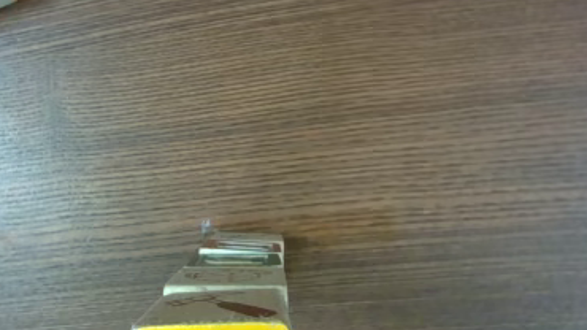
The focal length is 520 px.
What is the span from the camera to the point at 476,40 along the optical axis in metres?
0.251

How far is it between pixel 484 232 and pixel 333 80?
0.098 m

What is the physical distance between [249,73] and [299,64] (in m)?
0.023

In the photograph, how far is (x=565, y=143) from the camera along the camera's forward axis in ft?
0.826

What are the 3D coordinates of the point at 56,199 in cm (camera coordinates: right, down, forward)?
(-11.5, 1.6, 23.5)

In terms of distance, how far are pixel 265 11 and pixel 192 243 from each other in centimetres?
11.4

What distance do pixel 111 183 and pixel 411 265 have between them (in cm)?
14.6

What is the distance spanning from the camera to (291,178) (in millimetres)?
243

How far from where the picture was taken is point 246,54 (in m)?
0.244

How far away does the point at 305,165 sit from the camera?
24.4 centimetres

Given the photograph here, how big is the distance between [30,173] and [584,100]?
0.258 metres

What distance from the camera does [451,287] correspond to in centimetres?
24.6

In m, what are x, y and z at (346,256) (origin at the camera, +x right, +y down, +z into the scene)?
(0.024, 0.043, 0.243)

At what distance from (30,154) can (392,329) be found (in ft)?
0.628

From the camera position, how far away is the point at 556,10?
0.834 feet

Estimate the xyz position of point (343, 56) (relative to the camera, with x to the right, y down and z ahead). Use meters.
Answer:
(0.022, -0.050, 0.247)

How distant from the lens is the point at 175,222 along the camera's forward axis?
0.239m

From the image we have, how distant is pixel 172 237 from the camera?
0.238m
